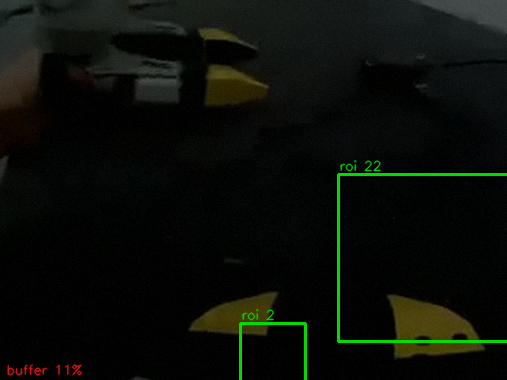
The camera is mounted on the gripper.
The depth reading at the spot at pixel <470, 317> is 12.2 centimetres.
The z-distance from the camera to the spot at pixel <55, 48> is 22.1 centimetres.
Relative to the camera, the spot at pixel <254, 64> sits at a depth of 36.5 centimetres.
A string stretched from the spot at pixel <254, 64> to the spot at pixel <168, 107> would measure 14.5 centimetres.
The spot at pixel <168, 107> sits 25.6 centimetres from the camera.
